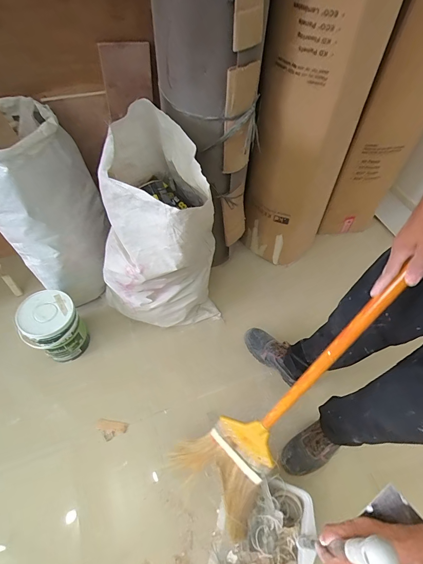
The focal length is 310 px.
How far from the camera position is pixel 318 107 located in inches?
36.57

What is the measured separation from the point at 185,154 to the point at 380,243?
1075 mm

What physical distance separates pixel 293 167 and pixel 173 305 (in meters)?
0.647

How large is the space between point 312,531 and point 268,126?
115.5cm

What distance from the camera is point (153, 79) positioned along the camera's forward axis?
3.592 ft

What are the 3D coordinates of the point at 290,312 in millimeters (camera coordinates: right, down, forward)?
(339, 132, 1334)

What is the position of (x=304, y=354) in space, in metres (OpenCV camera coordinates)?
(0.293, 0.231, 0.988)

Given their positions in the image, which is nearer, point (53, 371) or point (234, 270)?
point (53, 371)

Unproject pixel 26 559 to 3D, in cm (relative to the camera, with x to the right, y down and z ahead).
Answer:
(-48.4, 72.8, 82.5)

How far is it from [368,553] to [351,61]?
3.448 ft

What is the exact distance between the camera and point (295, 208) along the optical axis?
4.089 ft

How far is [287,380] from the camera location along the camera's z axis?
1123 mm

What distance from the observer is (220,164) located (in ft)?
3.265

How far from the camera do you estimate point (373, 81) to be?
1.006 meters

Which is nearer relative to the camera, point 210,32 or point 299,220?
point 210,32

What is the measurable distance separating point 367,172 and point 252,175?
541mm

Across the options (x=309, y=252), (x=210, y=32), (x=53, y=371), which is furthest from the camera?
(x=309, y=252)

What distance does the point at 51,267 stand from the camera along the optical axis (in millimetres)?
1039

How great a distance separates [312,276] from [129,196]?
0.993 metres

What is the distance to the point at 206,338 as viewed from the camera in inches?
49.39

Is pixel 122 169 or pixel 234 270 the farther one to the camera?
pixel 234 270

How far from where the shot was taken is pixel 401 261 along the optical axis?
0.462 meters

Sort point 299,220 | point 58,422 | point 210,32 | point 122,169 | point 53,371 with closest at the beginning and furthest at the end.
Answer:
point 210,32, point 122,169, point 58,422, point 53,371, point 299,220
